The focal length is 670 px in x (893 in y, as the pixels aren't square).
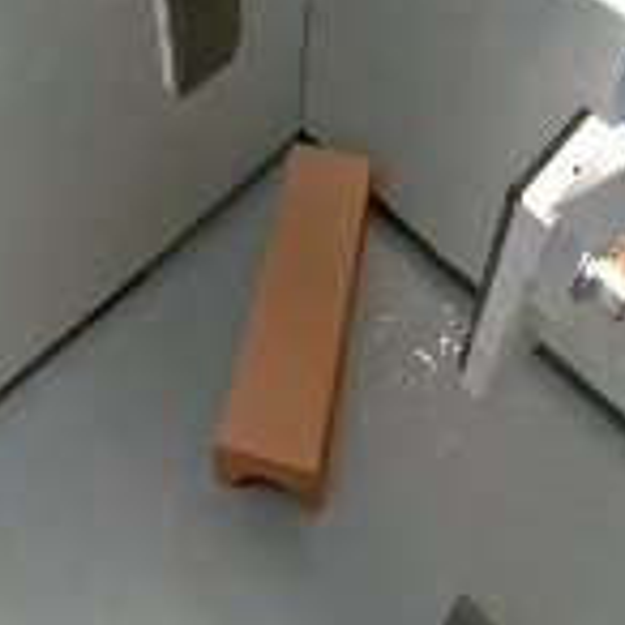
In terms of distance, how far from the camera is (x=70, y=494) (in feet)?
0.992

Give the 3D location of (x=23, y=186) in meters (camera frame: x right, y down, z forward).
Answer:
(-0.141, -0.046, 0.321)

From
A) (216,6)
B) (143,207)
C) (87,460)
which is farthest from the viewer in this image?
(143,207)

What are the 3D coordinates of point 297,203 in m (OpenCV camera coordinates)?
(-0.008, -0.043, 0.355)

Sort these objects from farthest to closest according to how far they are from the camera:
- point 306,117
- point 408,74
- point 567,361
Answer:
point 306,117 > point 408,74 > point 567,361

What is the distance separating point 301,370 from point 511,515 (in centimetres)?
10.7

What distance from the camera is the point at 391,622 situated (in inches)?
11.06

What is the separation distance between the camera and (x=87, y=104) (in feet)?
1.108

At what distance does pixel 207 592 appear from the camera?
11.16 inches

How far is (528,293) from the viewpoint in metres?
0.118

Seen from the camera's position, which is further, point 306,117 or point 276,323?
point 306,117

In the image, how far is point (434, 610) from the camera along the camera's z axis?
0.284 meters

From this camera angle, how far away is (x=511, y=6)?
353mm

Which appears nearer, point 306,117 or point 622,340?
point 622,340

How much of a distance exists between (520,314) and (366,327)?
0.756 feet

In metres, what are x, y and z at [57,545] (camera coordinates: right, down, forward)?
(-0.113, 0.077, 0.290)

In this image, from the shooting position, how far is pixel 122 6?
13.63 inches

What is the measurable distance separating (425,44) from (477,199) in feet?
0.237

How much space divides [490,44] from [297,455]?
0.195 m

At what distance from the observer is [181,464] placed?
0.312 metres

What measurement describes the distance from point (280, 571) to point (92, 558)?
0.083 meters

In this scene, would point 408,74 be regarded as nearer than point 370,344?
No

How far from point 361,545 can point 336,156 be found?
0.162 meters
